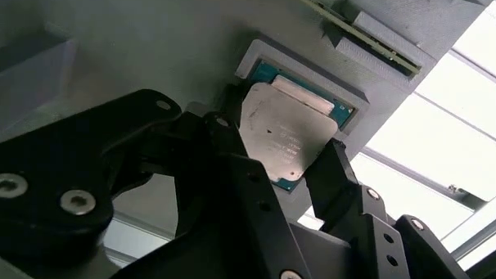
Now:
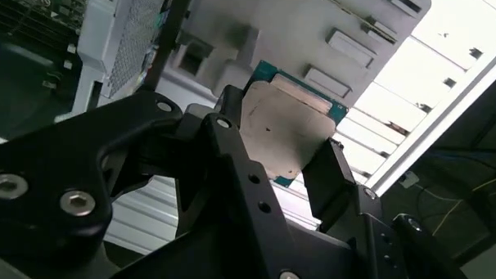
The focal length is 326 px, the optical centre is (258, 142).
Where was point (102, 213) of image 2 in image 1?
on the gripper
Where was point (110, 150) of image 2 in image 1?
on the gripper
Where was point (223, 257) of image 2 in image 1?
on the gripper
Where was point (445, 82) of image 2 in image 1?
out of view
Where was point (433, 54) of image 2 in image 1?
out of view
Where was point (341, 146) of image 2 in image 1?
moved
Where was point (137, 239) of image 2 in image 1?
out of view
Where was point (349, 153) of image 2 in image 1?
hidden
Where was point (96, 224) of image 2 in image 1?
on the gripper
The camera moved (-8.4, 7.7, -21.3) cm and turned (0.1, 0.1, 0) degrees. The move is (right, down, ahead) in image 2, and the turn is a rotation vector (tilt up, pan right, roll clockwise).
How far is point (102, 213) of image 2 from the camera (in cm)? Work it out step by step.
Match in image 1: it moves with the camera, so can't triangulate
Estimated depth: about 6.3 cm
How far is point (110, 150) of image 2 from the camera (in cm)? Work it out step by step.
Match in image 1: it moves with the camera, so can't triangulate
Estimated depth: about 8.1 cm
